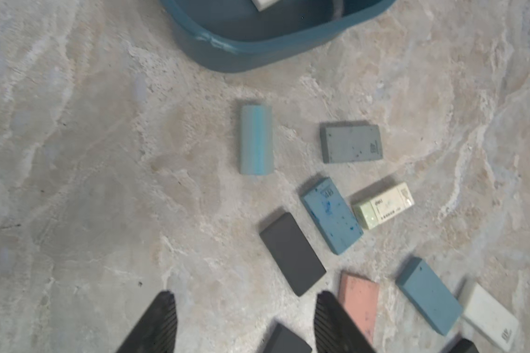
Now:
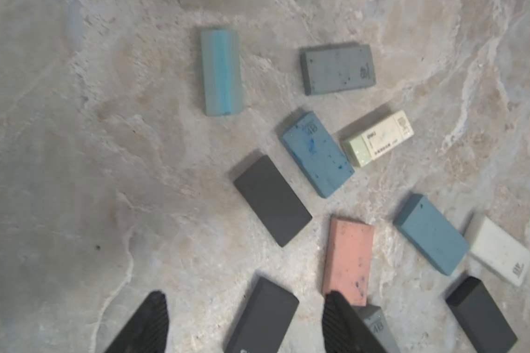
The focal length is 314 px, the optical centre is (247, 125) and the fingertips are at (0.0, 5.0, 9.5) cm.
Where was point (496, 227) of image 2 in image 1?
[486, 294]
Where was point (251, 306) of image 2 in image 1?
[269, 350]
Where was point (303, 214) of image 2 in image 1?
[318, 267]
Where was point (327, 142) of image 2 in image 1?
[341, 205]
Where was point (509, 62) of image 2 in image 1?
[495, 146]
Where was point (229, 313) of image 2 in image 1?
out of view
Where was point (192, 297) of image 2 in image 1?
[217, 337]
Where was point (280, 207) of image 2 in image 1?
[298, 259]
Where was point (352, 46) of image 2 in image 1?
[363, 124]
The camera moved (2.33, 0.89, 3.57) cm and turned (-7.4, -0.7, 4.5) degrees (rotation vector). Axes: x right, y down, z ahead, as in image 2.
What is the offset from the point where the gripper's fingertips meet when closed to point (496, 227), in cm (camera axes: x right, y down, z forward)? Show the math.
In image 1: (486, 294)
Lens distortion: small
Without the rotation = (486, 294) rotated by (7.4, 0.7, -4.5) degrees = (489, 228)
Disparity in x = 489 - 496 = -7 px, too small to triangulate
Estimated depth ~ 20.7 cm
Right of the camera ~ 16.5 cm
Down from the camera ~ 6.3 cm
From the fingertips = (right, down, depth) - fingertips = (16.5, 6.3, 20.7) - (0.0, 5.0, 9.5) = (16.5, 1.3, 11.2) cm
Between the fingers? no
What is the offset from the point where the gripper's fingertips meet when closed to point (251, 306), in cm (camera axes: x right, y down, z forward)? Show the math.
In image 1: (269, 350)
Lens distortion: small
Without the rotation = (269, 350) rotated by (7.4, 0.7, -4.5) degrees = (286, 291)
Disparity in x = 286 - 251 = 35 px
Pixels from centre = 286 - 247 = 39 px
Depth = (focal length * move right - pixels from centre * move ahead) / disparity = (314 * 2.33 - 39 * 3.57) / 35 = (731.62 - 139.23) / 35 = 592.39 / 35 = 16.9 cm
Right of the camera ~ 0.3 cm
Down from the camera ~ 9.1 cm
From the fingertips = (right, down, depth) - fingertips = (0.3, 9.1, 16.9) - (0.0, 5.0, 9.5) = (0.3, 4.1, 7.4) cm
Between the fingers? no
